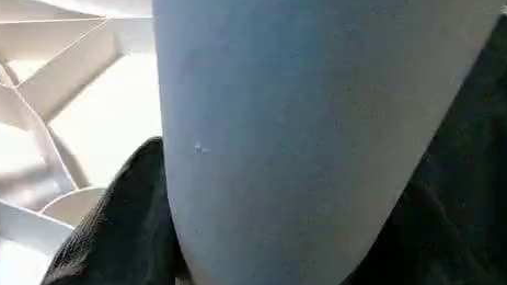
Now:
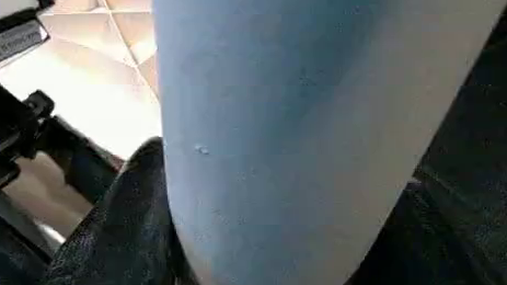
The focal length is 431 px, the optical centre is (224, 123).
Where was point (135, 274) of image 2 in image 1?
on the gripper
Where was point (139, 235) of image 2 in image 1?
on the gripper
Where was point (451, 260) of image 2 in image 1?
on the gripper
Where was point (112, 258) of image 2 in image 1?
on the gripper
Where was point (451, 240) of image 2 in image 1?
on the gripper
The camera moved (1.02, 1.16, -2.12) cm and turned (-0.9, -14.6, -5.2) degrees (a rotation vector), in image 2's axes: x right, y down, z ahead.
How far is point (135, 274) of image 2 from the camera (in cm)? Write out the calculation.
In image 1: it moves with the camera, so can't triangulate
Estimated depth ≈ 6.0 cm
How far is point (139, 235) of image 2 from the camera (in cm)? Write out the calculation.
In image 1: it moves with the camera, so can't triangulate
Estimated depth ≈ 6.7 cm
